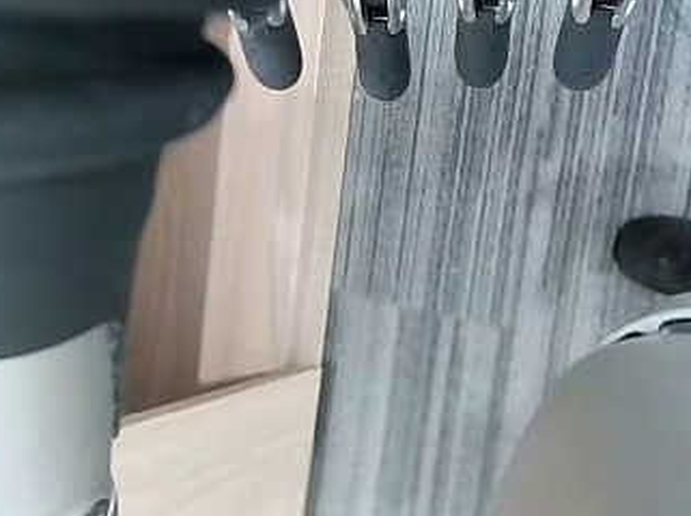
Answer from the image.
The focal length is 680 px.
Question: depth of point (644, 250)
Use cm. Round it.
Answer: It's about 57 centimetres away.

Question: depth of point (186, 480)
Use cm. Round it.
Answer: It's about 54 centimetres away.

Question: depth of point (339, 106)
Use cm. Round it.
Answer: It's about 70 centimetres away.

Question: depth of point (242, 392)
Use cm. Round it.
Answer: It's about 60 centimetres away.

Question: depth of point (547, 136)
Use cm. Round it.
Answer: It's about 63 centimetres away.

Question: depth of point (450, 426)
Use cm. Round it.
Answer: It's about 69 centimetres away.

